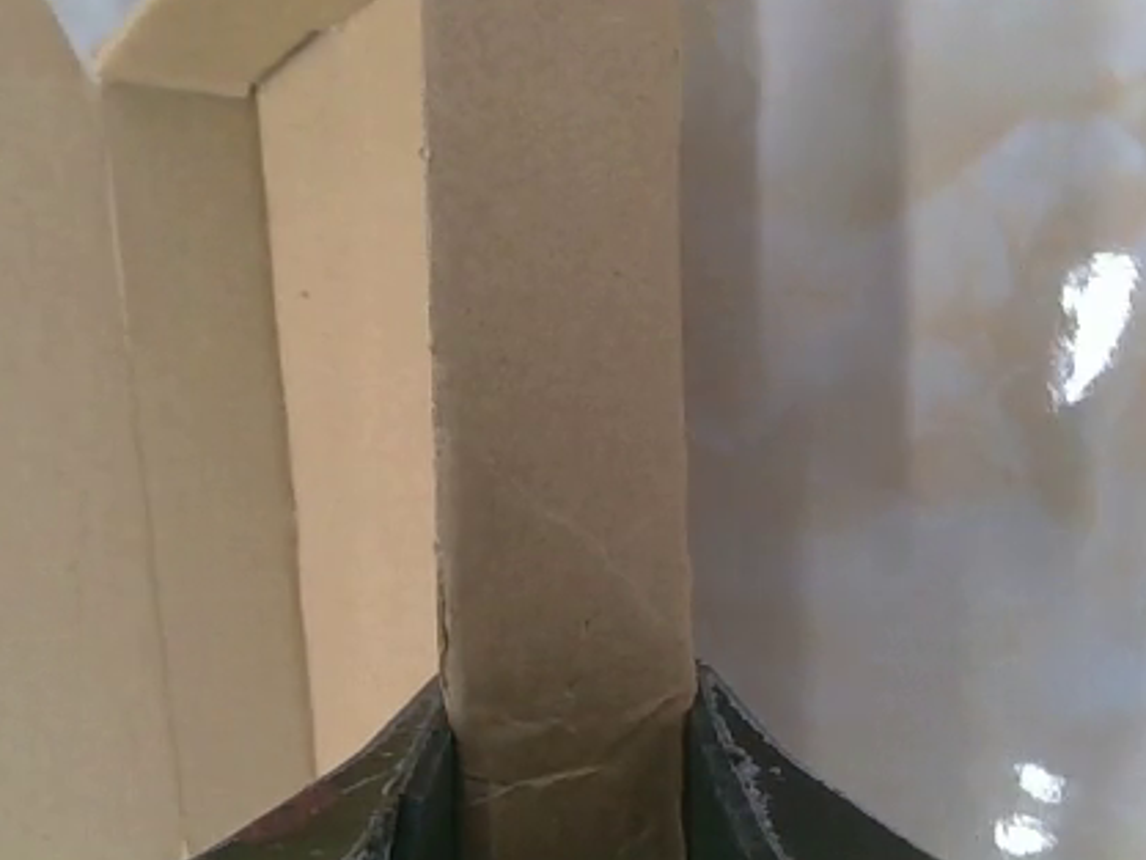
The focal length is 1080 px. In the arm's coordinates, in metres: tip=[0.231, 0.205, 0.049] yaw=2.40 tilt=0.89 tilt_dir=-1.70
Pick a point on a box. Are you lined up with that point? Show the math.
Box: pixel (133, 366)
Going straight down, the gripper lands at: (717, 629)
Offset right in the image ≈ -0.134 m
Offset up in the image ≈ 0.041 m
Image right, in the arm's axes = (cos(yaw), sin(yaw)) = (cos(2.40), sin(2.40)) = (-0.737, 0.675)
Image up, in the arm's axes = (-sin(yaw), cos(yaw)) = (-0.675, -0.737)
Move = offset right × image right + offset up × image up = -0.134 × (-0.737, 0.675) + 0.041 × (-0.675, -0.737) = (0.071, -0.121) m
New position = tip + move = (0.231, 0.205) + (0.071, -0.121) = (0.302, 0.084) m
Length of the move = √(0.071² + (-0.121)²) = 0.140 m
Lined up (within 0.02 m)? 0.140 ≥ 0.02, so no
